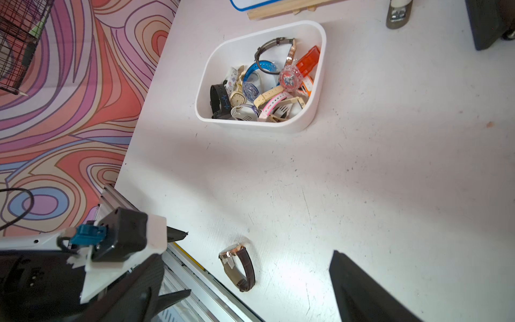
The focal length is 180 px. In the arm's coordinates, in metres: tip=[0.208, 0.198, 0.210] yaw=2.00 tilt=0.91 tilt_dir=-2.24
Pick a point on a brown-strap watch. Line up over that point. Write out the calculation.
Brown-strap watch: pixel (244, 282)
Going straight down, the gripper lands at: (321, 238)
Gap right in the image ≈ -0.122 m
Gap up in the image ≈ -0.066 m
Image right, in the arm's axes = (cos(yaw), sin(yaw)) = (cos(2.00), sin(2.00)) = (-0.416, 0.909)
Image up, in the arm's axes = (-sin(yaw), cos(yaw)) = (-0.909, -0.416)
Move = gap right × image right + gap up × image up = -0.122 × (-0.416, 0.909) + (-0.066) × (-0.909, -0.416) = (0.111, -0.083) m
Target = tip + move = (0.208, 0.198) + (0.111, -0.083) = (0.319, 0.115) m
Length of the move = √(0.111² + (-0.083)²) = 0.139 m
Lined up before the move (within 0.02 m)? 0.139 ≥ 0.02, so no
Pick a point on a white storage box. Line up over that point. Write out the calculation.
White storage box: pixel (233, 54)
Going straight down, the gripper lands at: (321, 238)
Gap right in the image ≈ -0.136 m
Gap up in the image ≈ 0.344 m
Image right, in the arm's axes = (cos(yaw), sin(yaw)) = (cos(2.00), sin(2.00)) = (-0.416, 0.909)
Image up, in the arm's axes = (-sin(yaw), cos(yaw)) = (-0.909, -0.416)
Move = gap right × image right + gap up × image up = -0.136 × (-0.416, 0.909) + 0.344 × (-0.909, -0.416) = (-0.256, -0.267) m
Target = tip + move = (0.208, 0.198) + (-0.256, -0.267) = (-0.048, -0.069) m
Length of the move = √((-0.256)² + (-0.267)²) = 0.370 m
Lined up before the move (within 0.02 m)? 0.370 ≥ 0.02, so no
